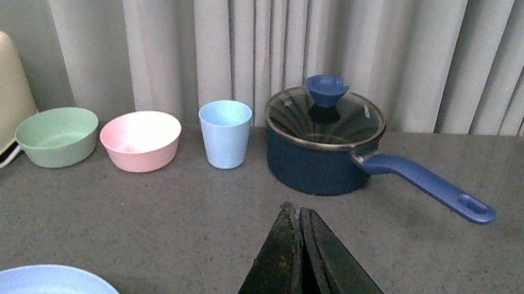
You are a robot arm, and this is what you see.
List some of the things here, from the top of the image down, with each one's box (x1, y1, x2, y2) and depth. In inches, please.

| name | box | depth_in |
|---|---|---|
| blue saucepan | [265, 75, 495, 224] | 21.4 |
| light blue cup | [199, 100, 252, 169] | 25.5 |
| green bowl | [15, 107, 99, 168] | 26.7 |
| pink bowl | [100, 111, 182, 173] | 26.2 |

